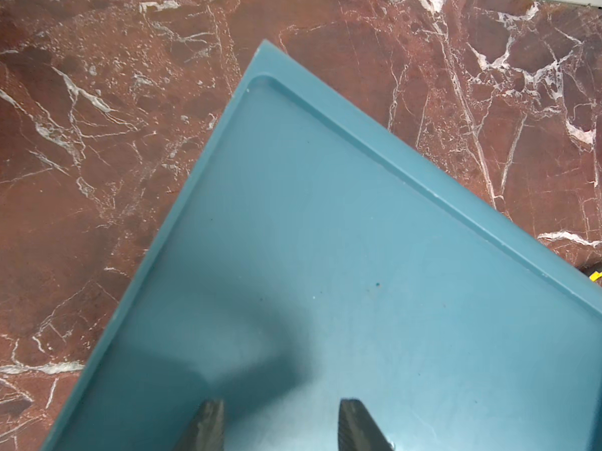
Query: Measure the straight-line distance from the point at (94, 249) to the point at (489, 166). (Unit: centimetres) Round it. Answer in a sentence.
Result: distance from the point at (94, 249) to the point at (489, 166) is roughly 47 centimetres
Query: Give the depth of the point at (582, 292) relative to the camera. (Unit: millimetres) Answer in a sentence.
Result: Along the camera's viewing axis, the point at (582, 292) is 155 millimetres out.
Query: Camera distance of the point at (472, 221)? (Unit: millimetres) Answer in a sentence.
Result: From where the picture was taken, the point at (472, 221) is about 138 millimetres away.
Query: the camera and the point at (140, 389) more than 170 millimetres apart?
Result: No.
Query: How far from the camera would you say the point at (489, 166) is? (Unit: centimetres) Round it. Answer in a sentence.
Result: In this image, the depth of the point at (489, 166) is roughly 46 centimetres.
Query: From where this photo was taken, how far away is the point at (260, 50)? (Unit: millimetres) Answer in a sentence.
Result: The estimated depth of the point at (260, 50) from the camera is 114 millimetres.
